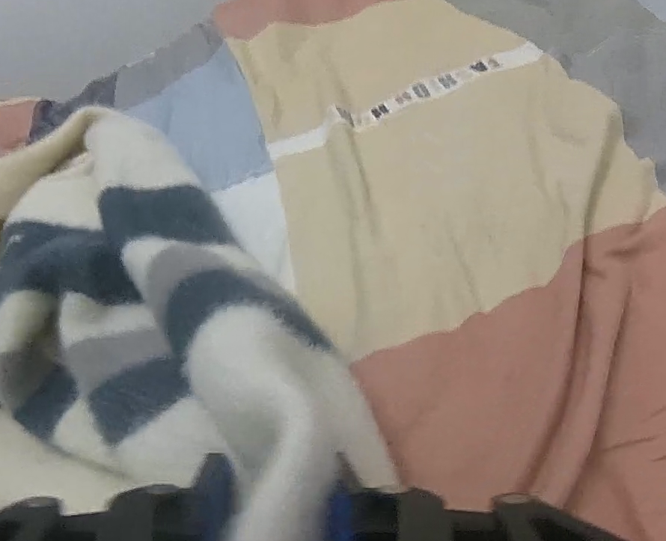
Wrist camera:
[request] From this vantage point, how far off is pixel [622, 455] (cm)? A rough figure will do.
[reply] 17 centimeters
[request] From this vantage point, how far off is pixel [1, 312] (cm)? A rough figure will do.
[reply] 25 centimeters
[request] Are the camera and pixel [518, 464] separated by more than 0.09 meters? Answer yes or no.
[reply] yes
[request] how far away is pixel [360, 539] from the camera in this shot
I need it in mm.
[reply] 86 millimeters
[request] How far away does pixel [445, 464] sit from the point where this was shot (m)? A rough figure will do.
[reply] 0.19 meters
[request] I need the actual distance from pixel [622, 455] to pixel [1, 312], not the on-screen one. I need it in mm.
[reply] 289 millimeters
